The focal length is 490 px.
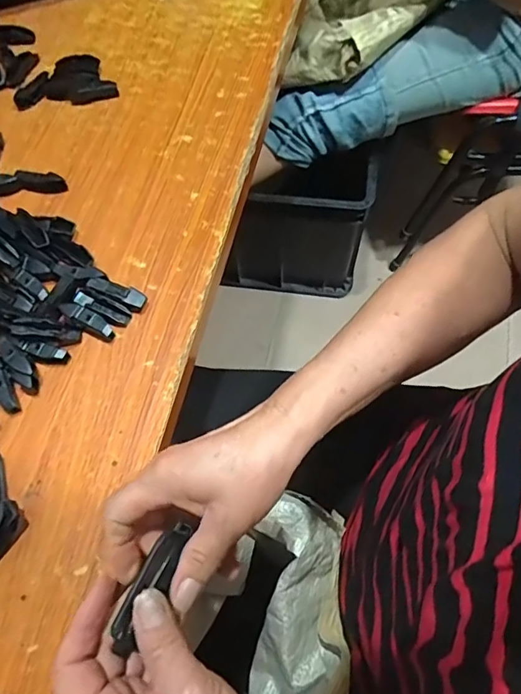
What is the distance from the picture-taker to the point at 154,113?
524mm

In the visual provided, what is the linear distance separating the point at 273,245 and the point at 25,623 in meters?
0.81

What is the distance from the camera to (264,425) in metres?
0.30

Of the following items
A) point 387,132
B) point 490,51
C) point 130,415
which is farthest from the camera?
point 387,132

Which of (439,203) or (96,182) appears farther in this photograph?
(439,203)

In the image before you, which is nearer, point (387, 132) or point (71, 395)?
point (71, 395)

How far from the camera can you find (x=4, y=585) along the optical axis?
0.34 m

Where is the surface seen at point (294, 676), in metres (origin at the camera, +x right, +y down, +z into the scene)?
(0.029, 0.281, 0.414)

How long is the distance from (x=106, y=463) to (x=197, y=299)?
6.12 inches

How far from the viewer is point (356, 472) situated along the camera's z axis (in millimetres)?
752

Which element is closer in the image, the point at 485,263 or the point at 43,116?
the point at 485,263

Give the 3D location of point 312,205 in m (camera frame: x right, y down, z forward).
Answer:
(0.088, -0.240, 0.824)

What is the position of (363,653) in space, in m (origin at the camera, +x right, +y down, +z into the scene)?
(0.081, 0.241, 0.381)

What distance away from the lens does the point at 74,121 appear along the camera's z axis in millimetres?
523

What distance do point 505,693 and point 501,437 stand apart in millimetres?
114

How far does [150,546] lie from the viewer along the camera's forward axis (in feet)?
1.04

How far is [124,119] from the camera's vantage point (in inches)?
20.49

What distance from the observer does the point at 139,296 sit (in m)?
0.42

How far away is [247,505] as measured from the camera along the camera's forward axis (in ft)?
0.93

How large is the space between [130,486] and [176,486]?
31 mm

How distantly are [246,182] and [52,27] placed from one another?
342 mm

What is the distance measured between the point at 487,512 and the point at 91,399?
29.5 cm

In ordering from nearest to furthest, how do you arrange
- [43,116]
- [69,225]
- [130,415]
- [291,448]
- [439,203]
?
[291,448] < [130,415] < [69,225] < [43,116] < [439,203]
